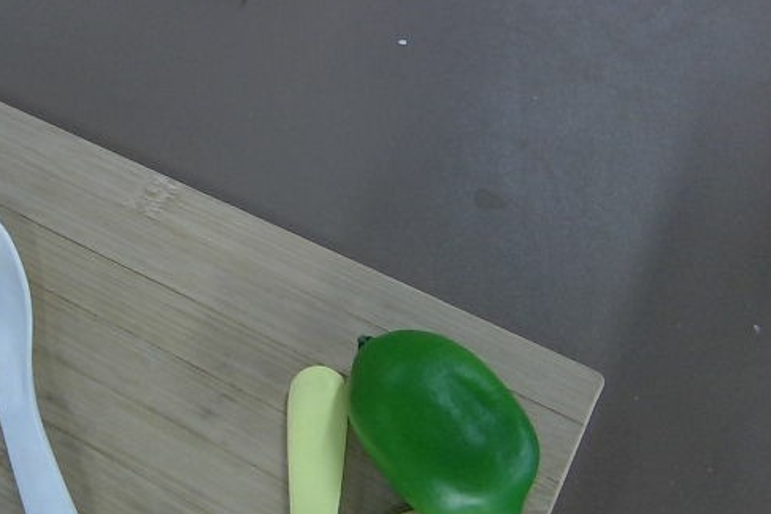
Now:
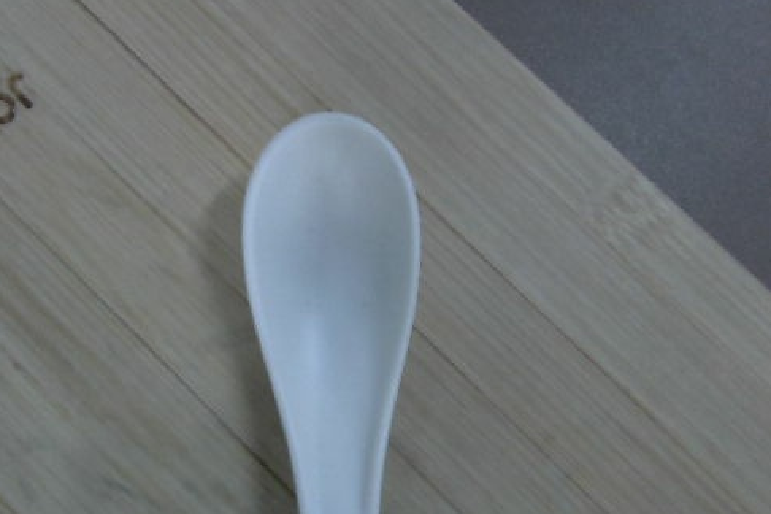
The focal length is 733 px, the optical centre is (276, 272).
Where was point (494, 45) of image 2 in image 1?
[66, 135]
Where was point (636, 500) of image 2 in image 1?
[191, 344]
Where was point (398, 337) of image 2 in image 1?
[26, 297]
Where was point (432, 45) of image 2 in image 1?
[33, 147]
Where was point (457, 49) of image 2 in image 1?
[47, 145]
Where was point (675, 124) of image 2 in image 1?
[190, 141]
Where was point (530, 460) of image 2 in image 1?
[130, 342]
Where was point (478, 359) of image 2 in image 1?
[91, 298]
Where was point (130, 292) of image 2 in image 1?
out of view
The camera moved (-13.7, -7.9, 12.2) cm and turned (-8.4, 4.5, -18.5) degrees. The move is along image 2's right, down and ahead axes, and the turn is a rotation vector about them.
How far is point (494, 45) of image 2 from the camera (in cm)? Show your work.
In image 1: (66, 135)
Lens distortion: small
Corrected for the turn = (66, 135) rotated by (8.4, -4.5, 18.5) degrees = (68, -58)
Disparity in x = 68 - 494 = -426 px
Pixels from centre = 68 - 276 = -208 px
Depth = (focal length × move right - pixels from centre × move ahead) / disparity = (733 × (-13.7) - (-208) × 12.2) / (-426) = (-10042.1 - (-2537.6)) / (-426) = -7504.5 / (-426) = 17.6 cm
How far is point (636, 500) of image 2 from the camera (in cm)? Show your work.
In image 1: (191, 344)
Lens distortion: small
Corrected for the turn = (191, 344) rotated by (8.4, -4.5, 18.5) degrees = (132, 198)
Disparity in x = 132 - 636 = -504 px
Pixels from centre = 132 - 276 = -144 px
Depth = (focal length × move right - pixels from centre × move ahead) / disparity = (733 × (-13.7) - (-144) × 12.2) / (-504) = (-10042.1 - (-1756.8)) / (-504) = -8285.3 / (-504) = 16.4 cm
